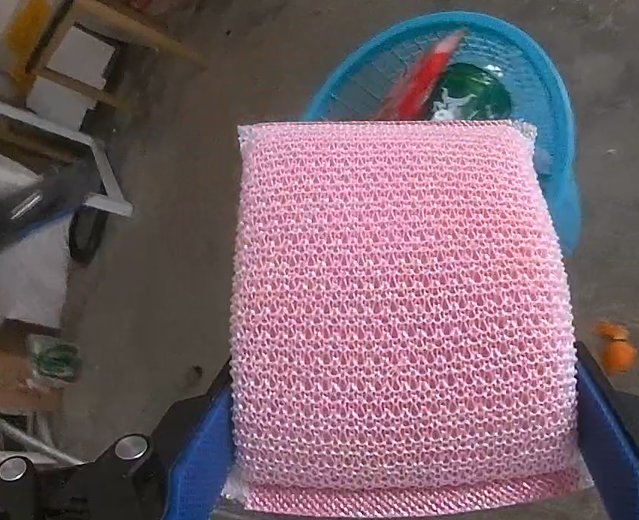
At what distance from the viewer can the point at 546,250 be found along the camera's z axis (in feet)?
0.32

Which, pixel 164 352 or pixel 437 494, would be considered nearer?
pixel 437 494

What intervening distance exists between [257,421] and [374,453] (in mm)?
26

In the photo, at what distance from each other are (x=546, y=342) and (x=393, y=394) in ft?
0.12

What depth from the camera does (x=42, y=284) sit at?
149.0cm

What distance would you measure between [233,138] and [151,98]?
57.6 centimetres

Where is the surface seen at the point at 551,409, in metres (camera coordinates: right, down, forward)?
(0.048, 0.033, 0.086)

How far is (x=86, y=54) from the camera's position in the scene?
1.53 metres

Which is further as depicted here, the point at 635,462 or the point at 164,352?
the point at 164,352

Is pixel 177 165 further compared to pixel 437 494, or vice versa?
pixel 177 165

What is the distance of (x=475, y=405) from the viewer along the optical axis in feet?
0.29

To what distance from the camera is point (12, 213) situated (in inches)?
6.68

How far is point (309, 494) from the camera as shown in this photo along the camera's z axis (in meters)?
0.10

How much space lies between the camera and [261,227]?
0.361ft

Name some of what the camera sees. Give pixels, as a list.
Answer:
- pink mesh sponge (404,311)

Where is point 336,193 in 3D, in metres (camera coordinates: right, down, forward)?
(0.004, -0.016, 0.111)

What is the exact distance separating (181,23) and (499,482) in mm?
1505

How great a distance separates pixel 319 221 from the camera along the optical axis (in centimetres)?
10.8
